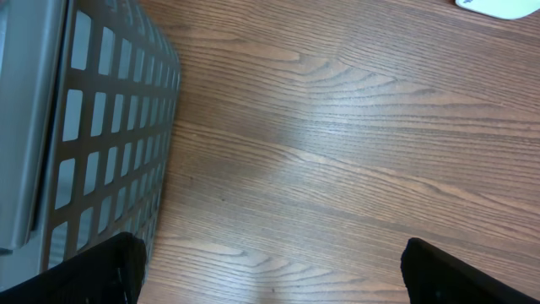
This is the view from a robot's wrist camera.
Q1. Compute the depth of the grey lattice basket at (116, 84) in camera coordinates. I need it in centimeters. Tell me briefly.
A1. I'd say 17.3 cm.

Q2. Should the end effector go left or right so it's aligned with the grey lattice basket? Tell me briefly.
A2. left

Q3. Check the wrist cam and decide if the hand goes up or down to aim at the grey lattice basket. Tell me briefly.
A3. That's a move up.

